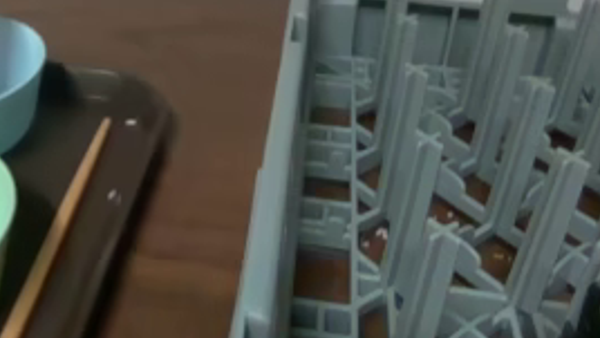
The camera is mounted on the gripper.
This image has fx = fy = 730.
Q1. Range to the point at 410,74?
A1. 329 mm.

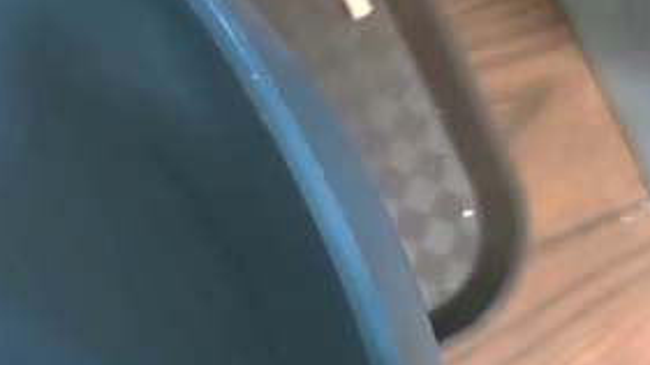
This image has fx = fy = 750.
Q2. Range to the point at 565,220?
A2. 305 mm.

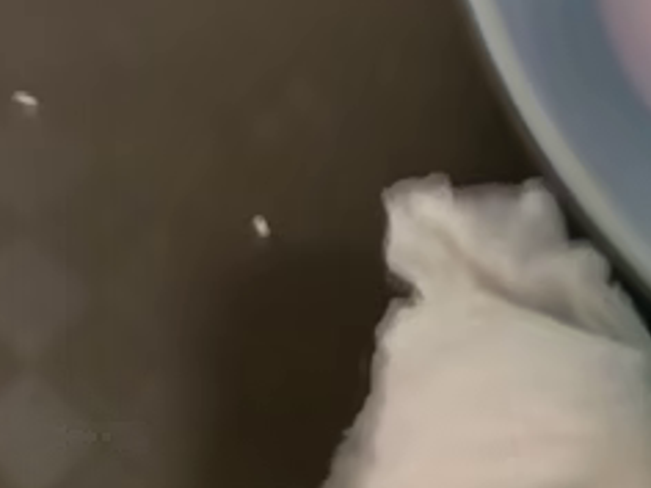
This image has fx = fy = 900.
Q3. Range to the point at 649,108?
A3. 116 mm.

